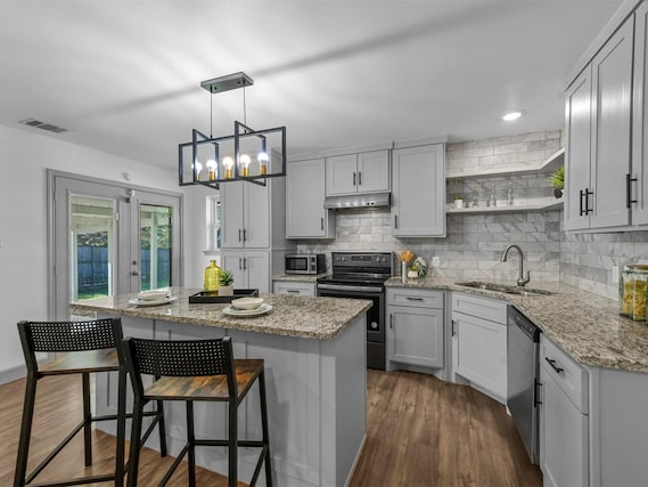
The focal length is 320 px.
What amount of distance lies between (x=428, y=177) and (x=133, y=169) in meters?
3.83

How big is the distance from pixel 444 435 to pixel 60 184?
14.6ft

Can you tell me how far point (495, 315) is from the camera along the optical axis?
2.52 m

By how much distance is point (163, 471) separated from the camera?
1866 mm

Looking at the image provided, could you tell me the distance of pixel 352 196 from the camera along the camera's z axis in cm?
373

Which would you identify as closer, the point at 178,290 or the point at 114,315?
the point at 114,315

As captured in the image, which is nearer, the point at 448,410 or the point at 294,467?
the point at 294,467

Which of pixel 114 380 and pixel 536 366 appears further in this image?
pixel 114 380

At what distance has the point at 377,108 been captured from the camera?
8.91ft

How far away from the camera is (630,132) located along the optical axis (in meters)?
1.40

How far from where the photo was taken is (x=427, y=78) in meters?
2.20

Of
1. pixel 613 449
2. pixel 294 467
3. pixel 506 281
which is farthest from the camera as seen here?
pixel 506 281

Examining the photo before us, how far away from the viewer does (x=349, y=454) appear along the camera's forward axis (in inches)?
69.5

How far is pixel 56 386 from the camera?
3003mm

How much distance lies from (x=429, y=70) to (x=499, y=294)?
171 centimetres

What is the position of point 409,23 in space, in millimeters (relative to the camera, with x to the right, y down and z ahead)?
(448, -1153, 1670)

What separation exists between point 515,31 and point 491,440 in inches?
98.9

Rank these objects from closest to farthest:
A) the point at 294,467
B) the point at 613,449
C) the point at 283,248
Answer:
the point at 613,449 < the point at 294,467 < the point at 283,248

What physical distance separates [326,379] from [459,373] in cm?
192

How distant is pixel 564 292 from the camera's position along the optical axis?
249 cm

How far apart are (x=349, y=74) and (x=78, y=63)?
5.68 ft

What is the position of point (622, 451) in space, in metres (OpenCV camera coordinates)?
(1.05, 0.73, 1.11)

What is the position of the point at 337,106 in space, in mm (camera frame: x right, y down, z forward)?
(114, -1141, 2663)
